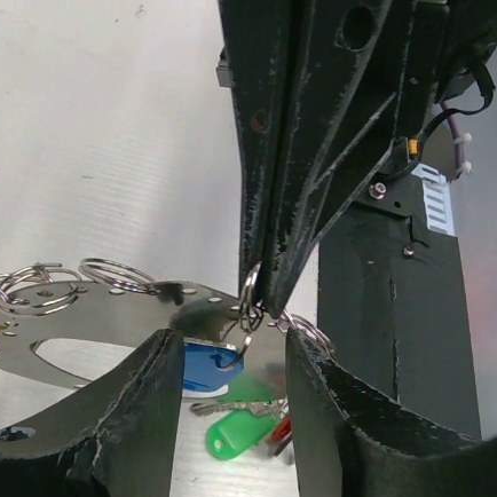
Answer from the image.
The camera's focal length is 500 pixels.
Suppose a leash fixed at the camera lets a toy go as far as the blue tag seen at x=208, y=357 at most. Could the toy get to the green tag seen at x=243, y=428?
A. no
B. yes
A.
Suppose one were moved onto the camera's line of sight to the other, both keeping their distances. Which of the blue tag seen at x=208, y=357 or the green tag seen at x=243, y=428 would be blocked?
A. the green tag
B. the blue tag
A.
